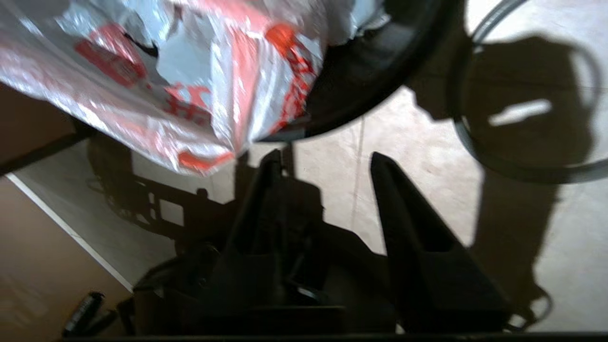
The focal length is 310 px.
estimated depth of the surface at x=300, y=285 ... 45.3 centimetres
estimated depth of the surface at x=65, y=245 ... 100.4 centimetres
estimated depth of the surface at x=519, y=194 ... 44.4 centimetres
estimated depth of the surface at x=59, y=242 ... 99.5 centimetres
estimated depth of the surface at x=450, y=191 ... 48.1 centimetres
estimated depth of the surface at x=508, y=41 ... 35.6 centimetres
